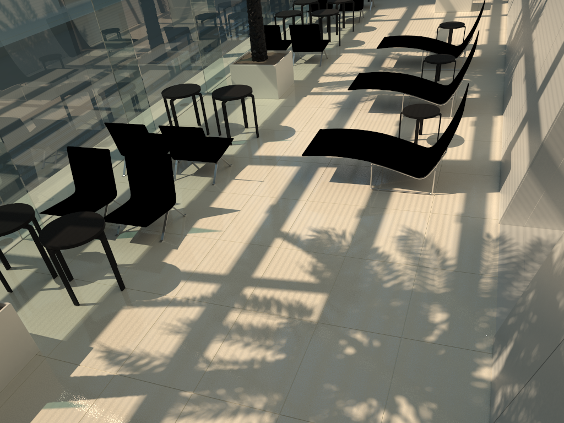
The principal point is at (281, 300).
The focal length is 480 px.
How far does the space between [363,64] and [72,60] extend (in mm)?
6698

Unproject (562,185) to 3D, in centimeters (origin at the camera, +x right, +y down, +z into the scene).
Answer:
(306, -126, 525)

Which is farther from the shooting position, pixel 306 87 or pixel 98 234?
pixel 306 87

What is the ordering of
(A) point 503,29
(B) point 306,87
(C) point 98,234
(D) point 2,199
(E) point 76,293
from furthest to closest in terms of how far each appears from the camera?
(A) point 503,29 → (B) point 306,87 → (D) point 2,199 → (E) point 76,293 → (C) point 98,234

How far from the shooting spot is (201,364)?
4.50m

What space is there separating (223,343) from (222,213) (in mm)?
2454

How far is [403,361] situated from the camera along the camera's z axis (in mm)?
4319

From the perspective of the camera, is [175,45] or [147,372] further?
[175,45]

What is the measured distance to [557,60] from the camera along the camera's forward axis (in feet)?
18.3

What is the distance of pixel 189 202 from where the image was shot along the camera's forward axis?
6852mm

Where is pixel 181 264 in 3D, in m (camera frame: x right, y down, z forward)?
(-1.20, -0.44, 5.74)

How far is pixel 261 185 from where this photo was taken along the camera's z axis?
23.1 ft

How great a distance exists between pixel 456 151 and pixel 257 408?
212 inches

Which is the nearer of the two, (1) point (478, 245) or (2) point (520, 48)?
(1) point (478, 245)

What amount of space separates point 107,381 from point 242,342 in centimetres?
130

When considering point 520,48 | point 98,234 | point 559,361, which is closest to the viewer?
point 559,361

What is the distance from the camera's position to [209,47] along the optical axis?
31.9 feet

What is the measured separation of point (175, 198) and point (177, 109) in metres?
4.00

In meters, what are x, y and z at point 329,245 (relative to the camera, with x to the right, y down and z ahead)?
(0.57, -0.67, 5.76)

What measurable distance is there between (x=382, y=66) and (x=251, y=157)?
4931 mm

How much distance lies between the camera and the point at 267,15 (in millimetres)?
11638

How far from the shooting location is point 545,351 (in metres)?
3.17

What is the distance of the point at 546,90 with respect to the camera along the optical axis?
565 centimetres
